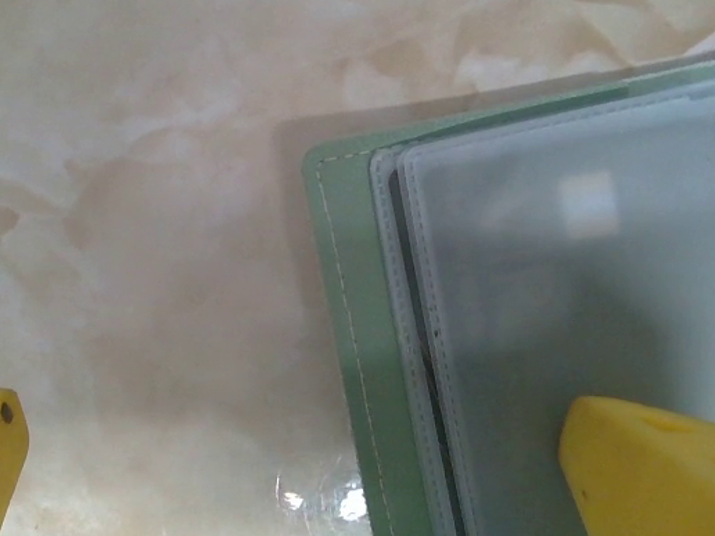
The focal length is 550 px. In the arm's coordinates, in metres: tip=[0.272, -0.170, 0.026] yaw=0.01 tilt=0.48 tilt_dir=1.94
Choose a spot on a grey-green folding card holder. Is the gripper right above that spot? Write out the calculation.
Grey-green folding card holder: at (430, 369)
Spot straight below the gripper: (309, 389)
Offset right in the picture ≈ 0.023 m
Offset up in the picture ≈ 0.008 m
Picture right, in the arm's axes = (cos(yaw), sin(yaw)) = (cos(0.01), sin(0.01)) = (1.000, 0.010)
Picture up, in the arm's axes = (-sin(yaw), cos(yaw)) = (-0.010, 1.000)
Move = offset right × picture right + offset up × picture up = 0.023 × (1.000, 0.010) + 0.008 × (-0.010, 1.000) = (0.023, 0.008) m
Target = tip + move = (0.272, -0.170) + (0.023, 0.008) = (0.295, -0.162) m
Length of the move = √(0.023² + 0.008²) = 0.024 m
Lined up (within 0.02 m)? 0.024 ≥ 0.02, so no
